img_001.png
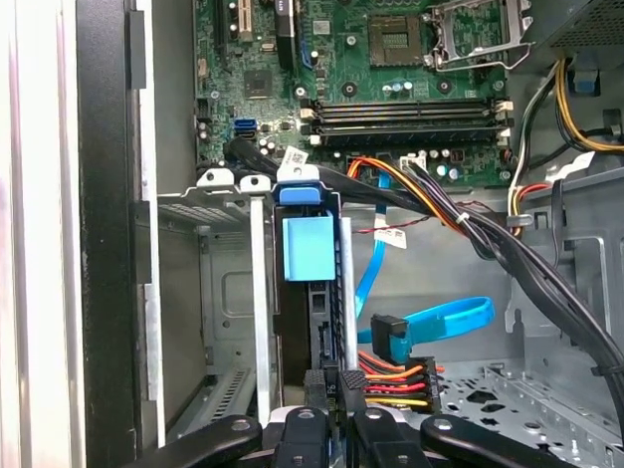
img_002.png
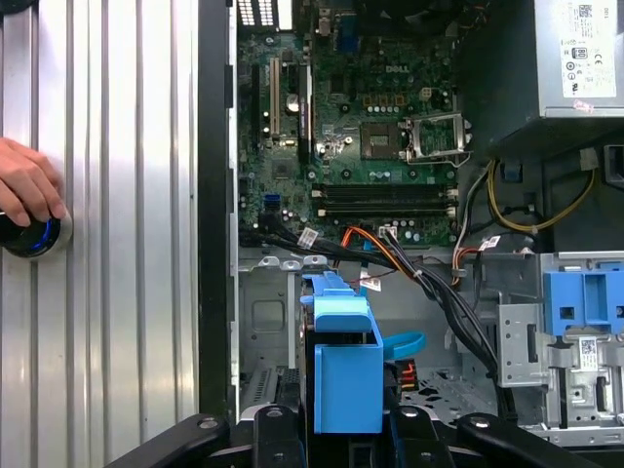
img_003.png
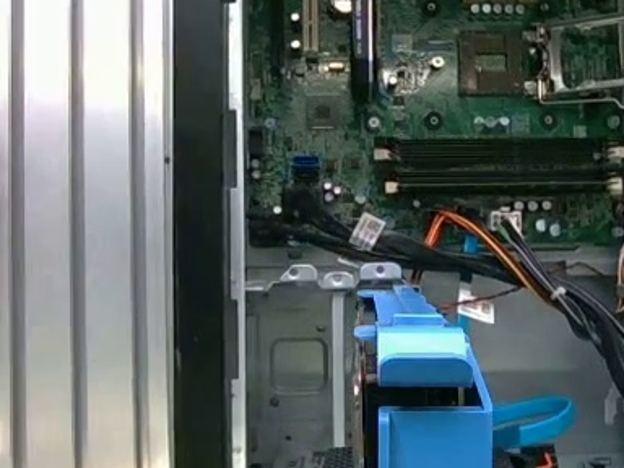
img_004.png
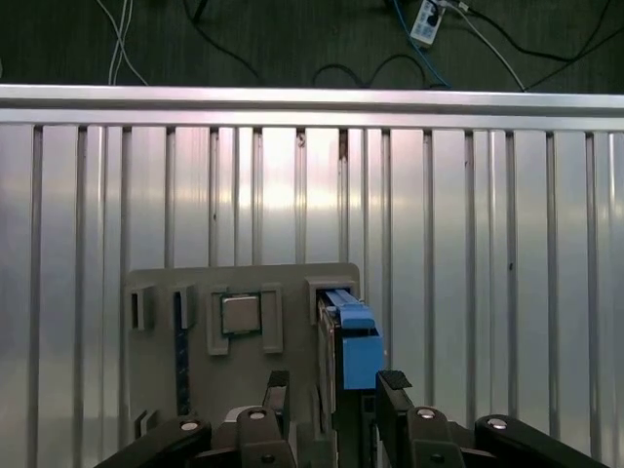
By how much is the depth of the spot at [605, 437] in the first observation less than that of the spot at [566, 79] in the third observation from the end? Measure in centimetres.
10.3 cm.
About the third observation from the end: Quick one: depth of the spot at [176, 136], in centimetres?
44.7 cm.
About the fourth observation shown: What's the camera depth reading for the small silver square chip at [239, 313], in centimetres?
33.5 cm.
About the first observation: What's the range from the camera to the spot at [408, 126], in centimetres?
30.4 cm.
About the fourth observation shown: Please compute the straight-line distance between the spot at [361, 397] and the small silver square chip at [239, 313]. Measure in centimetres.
16.2 cm.
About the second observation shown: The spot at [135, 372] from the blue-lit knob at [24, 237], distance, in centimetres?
18.4 cm.
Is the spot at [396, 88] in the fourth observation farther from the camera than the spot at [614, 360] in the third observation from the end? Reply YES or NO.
YES.
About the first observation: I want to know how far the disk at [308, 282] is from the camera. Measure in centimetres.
16.6 cm.
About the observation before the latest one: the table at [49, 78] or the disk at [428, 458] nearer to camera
The disk.
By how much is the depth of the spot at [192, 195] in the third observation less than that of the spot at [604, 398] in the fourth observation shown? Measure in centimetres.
10.7 cm.
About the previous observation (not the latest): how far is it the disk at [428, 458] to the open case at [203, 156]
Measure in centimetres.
17.4 cm.
